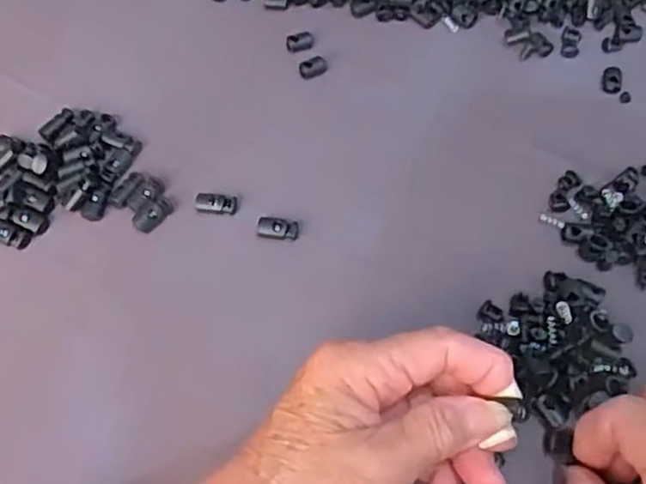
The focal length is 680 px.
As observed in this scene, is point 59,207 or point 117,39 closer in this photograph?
point 59,207

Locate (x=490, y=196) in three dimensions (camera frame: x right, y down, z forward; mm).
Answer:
(90, -24, 365)

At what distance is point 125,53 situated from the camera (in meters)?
0.417

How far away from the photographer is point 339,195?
36.7 cm

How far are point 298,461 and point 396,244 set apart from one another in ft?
0.481

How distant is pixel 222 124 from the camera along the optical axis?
1.275 feet

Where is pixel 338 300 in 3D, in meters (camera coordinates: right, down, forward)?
(0.007, 0.029, 0.337)

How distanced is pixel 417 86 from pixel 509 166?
2.92 inches

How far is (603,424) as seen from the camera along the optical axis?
26.8 centimetres

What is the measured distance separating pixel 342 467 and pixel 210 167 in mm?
194

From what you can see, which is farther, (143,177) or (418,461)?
(143,177)

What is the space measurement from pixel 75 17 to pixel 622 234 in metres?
0.350

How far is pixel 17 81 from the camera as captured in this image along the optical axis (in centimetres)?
40.1

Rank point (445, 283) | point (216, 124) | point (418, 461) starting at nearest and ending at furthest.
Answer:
1. point (418, 461)
2. point (445, 283)
3. point (216, 124)

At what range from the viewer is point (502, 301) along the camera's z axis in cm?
33.5

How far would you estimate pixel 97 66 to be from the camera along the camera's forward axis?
411 mm

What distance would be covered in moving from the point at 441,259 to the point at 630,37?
7.88 inches

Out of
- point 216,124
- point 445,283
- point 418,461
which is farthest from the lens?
point 216,124

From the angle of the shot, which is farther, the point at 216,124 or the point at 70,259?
the point at 216,124

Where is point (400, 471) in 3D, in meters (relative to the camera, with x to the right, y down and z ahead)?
(0.028, 0.082, 0.243)

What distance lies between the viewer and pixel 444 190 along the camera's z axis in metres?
0.368

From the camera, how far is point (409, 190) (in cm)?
36.9

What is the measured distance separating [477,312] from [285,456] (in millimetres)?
136
